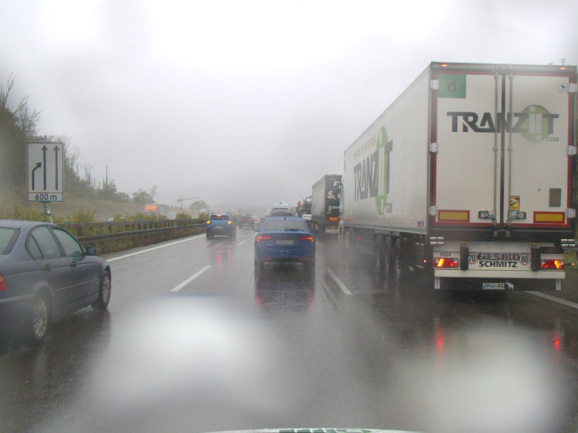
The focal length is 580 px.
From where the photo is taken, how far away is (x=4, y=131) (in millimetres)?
19809

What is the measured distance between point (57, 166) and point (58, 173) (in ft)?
0.71

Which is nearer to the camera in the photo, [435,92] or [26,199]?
[435,92]

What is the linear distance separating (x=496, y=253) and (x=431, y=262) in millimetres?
1191

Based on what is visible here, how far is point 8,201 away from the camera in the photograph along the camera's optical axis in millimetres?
20011

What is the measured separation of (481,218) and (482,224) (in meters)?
0.12

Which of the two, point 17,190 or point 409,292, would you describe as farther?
point 17,190

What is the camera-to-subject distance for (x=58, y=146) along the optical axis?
801 inches

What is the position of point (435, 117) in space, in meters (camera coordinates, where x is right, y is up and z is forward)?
(2.53, 1.62, 10.01)

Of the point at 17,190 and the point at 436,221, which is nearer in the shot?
the point at 436,221

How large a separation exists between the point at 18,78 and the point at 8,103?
0.86 m

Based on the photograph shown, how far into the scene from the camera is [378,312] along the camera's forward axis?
32.6 ft

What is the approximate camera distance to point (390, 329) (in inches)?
395

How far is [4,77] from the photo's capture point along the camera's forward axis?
1956cm

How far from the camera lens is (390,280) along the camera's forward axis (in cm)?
1006

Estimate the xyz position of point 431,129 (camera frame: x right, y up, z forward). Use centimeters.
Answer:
(247, 144, 1006)

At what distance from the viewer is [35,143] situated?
2026cm

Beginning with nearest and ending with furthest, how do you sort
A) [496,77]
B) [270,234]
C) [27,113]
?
[496,77] → [270,234] → [27,113]

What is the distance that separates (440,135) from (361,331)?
3.50 m

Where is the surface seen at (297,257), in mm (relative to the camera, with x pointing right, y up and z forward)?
(229, -1060, 15752)

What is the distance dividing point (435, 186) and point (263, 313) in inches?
278

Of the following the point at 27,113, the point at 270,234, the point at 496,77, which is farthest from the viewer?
the point at 27,113

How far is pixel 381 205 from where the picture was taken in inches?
401
